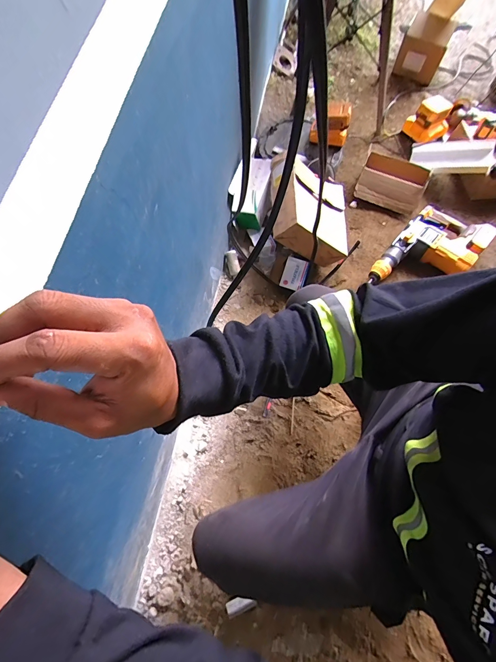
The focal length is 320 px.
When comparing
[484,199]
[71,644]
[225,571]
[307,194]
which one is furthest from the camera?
[484,199]

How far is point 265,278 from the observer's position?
40.32 inches

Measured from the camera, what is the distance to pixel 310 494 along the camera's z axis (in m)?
0.566

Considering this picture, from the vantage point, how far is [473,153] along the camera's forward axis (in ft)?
3.665

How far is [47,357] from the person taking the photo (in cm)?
16.1

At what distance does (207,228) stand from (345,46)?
1.463 m

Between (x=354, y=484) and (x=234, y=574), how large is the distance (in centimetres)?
26.8

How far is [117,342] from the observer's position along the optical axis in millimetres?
180

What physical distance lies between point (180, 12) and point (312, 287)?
501 mm

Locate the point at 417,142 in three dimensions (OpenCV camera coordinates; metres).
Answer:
(0.635, -0.707, 1.211)

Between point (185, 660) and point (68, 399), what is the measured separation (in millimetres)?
210

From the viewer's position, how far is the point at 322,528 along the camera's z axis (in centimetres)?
52.0

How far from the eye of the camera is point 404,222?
113.0cm

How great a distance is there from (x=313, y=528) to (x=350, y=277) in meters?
0.766

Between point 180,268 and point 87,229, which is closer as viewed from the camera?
point 87,229

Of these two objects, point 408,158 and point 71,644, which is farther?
point 408,158

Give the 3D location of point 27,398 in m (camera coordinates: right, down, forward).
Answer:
(-0.124, 0.038, 0.181)

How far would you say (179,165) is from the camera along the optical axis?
1.823ft

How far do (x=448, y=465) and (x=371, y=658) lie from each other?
0.767 metres

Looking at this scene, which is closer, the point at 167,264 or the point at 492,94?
the point at 167,264

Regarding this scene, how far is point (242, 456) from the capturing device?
88.4 centimetres

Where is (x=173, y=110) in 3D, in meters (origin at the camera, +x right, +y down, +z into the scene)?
(-0.113, -0.334, 0.491)

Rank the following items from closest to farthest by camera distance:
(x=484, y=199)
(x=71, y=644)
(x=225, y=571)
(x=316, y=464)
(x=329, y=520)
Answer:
(x=71, y=644), (x=329, y=520), (x=225, y=571), (x=316, y=464), (x=484, y=199)
